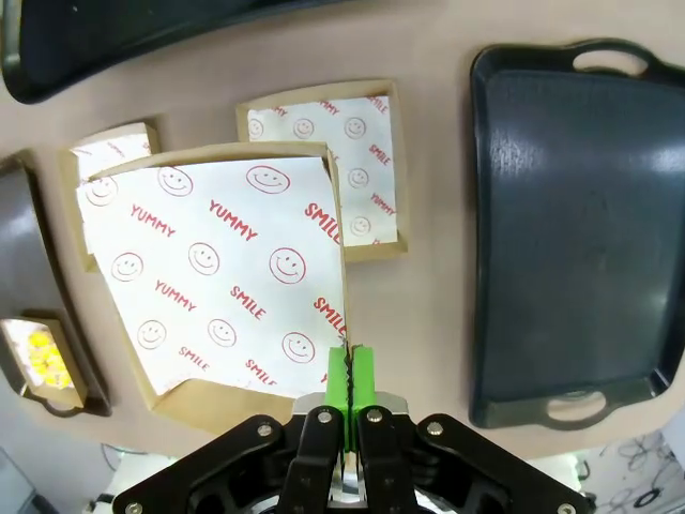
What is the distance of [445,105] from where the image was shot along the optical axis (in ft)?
0.98

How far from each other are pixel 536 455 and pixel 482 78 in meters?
0.47

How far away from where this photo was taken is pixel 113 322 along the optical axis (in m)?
0.43

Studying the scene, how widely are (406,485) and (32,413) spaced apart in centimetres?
84.2

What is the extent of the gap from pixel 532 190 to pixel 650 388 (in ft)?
1.06

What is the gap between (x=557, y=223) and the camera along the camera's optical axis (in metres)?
0.33

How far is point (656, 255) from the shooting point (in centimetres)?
32.4

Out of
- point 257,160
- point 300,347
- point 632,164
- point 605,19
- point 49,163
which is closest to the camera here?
point 257,160

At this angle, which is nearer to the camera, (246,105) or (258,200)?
(258,200)

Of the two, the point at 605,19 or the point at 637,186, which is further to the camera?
the point at 637,186

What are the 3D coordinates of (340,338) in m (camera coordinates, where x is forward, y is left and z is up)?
(0.162, 0.003, -0.031)

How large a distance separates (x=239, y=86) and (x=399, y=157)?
0.15 meters

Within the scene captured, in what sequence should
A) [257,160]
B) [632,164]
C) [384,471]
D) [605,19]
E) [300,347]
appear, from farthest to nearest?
[632,164]
[605,19]
[300,347]
[257,160]
[384,471]

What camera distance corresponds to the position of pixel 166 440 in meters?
0.50

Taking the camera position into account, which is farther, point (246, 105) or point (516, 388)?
point (516, 388)

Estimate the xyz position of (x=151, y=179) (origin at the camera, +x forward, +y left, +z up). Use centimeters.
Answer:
(14.8, 8.3, 3.7)

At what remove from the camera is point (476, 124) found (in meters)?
0.29

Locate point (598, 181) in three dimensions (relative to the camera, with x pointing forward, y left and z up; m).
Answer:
(0.306, -0.235, 0.079)

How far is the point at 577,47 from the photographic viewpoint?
9.66 inches

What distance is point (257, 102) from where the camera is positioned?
1.017ft

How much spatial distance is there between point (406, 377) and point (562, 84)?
0.33 meters

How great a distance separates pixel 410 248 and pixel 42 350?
52.3 cm

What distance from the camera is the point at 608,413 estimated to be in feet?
1.23
